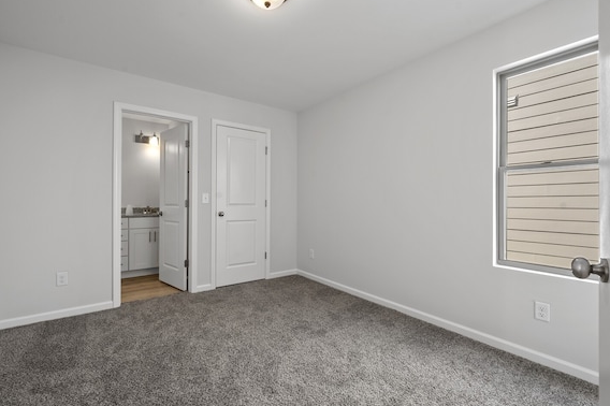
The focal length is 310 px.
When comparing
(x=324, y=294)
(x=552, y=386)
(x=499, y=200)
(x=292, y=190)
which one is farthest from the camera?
(x=292, y=190)

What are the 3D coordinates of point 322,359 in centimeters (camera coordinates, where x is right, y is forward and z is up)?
(12, 221, -110)

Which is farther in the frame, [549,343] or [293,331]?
[293,331]

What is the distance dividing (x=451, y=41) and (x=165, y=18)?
2328 mm

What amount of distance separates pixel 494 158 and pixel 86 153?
366 cm

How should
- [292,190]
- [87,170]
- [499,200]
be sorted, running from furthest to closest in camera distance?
1. [292,190]
2. [87,170]
3. [499,200]

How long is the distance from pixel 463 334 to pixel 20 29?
14.3 ft

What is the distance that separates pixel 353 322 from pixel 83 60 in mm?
3600

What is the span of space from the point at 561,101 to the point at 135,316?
12.7 ft

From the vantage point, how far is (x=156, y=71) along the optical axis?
3238 millimetres

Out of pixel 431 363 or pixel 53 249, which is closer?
pixel 431 363

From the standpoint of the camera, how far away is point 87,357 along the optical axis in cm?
214

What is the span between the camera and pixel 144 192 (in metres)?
5.17

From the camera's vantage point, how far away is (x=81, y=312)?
2.95 meters

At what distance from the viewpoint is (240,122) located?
4163 mm

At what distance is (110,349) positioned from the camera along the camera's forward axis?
7.42 ft

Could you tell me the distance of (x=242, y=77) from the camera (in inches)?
136

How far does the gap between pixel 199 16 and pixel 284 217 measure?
2.85 metres

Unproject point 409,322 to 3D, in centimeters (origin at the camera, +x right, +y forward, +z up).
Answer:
(95, 291, -109)

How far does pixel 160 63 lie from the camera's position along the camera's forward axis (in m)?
3.07

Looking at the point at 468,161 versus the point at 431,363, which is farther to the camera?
the point at 468,161

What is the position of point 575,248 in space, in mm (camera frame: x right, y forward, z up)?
(1795, 2178, -305)

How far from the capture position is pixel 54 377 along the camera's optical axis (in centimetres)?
187
